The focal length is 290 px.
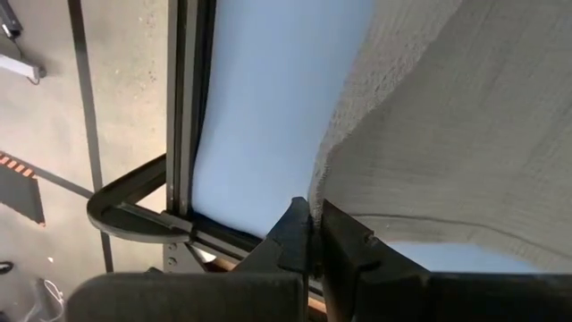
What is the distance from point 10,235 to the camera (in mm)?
2067

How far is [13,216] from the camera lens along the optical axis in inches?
76.87

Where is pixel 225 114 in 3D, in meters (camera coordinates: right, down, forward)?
(-0.040, -0.032, 0.185)

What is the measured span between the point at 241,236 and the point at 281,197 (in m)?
0.052

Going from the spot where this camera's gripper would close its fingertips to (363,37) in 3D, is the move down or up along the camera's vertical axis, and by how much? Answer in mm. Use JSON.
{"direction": "up", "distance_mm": 83}

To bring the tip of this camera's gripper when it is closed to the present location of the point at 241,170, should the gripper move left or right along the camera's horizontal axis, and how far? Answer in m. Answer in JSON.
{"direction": "left", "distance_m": 0.042}

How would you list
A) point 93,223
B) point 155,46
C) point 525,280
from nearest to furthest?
point 525,280 < point 93,223 < point 155,46

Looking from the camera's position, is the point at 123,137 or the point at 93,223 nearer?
the point at 93,223

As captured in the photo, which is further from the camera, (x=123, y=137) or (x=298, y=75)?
(x=123, y=137)

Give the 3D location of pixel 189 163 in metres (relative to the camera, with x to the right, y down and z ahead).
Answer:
(-0.069, -0.001, 0.202)

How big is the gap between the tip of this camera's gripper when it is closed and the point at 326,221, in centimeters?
2.7

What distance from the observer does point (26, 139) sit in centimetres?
160.1

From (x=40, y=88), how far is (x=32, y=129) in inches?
11.66

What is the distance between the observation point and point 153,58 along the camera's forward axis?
3.688 ft

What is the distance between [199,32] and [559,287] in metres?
0.175

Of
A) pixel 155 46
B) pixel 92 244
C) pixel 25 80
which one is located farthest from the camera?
pixel 92 244

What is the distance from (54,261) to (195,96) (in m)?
2.566

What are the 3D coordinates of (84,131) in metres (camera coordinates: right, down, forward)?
(-1.014, -0.164, 1.424)

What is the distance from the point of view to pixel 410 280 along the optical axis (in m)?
0.041

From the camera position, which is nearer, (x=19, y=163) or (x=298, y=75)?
(x=298, y=75)

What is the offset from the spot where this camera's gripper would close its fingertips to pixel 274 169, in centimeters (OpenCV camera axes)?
(-1.9, -1.5, 8.1)

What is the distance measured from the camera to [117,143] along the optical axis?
1388 mm

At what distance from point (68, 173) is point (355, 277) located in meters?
1.989

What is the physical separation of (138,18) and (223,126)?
114.5 cm

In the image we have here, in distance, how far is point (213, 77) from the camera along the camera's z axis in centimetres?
17.8

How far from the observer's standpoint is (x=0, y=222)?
2.032 m

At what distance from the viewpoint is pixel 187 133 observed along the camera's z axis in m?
0.190
